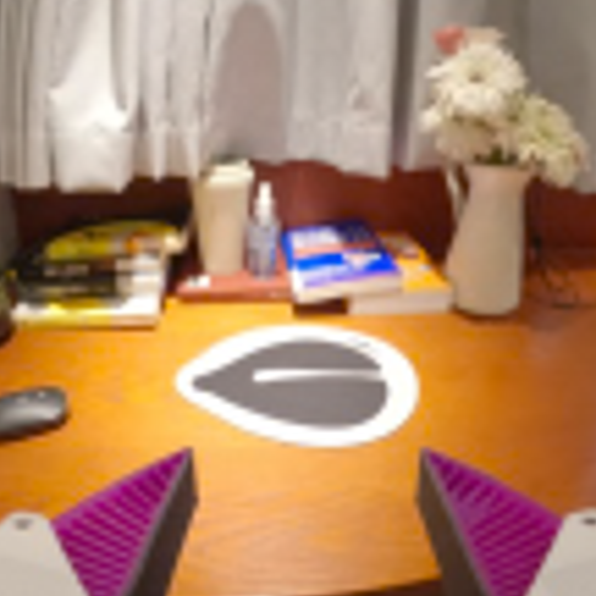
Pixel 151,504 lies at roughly 12 cm from the camera.
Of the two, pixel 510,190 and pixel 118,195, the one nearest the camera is pixel 510,190.
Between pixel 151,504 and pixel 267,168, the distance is 71 cm.
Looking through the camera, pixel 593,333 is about 62 cm away.
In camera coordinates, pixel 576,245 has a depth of 90 cm.
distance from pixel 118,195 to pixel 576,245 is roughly 91 cm
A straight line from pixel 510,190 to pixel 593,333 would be 25 cm long.
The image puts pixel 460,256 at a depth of 66 cm.
